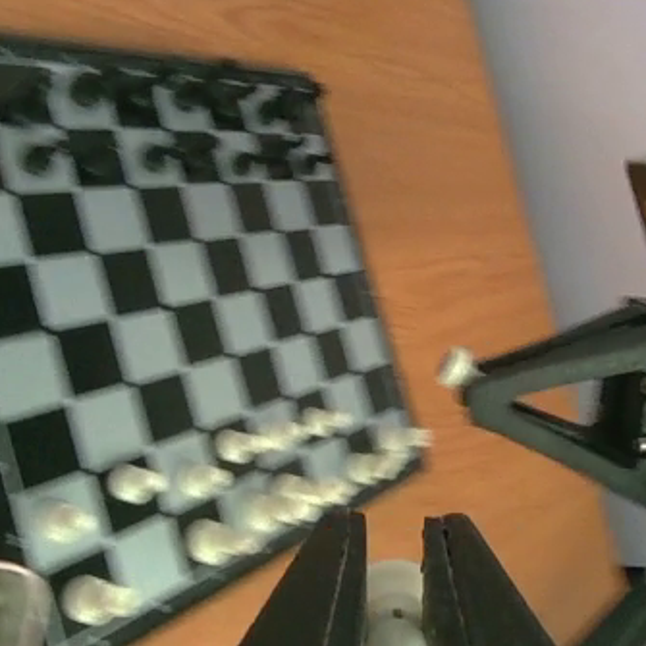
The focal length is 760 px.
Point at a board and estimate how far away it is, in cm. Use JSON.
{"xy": [164, 359], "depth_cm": 37.2}
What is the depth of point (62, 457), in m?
0.32
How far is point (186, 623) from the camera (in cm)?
36.3
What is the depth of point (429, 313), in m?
0.59
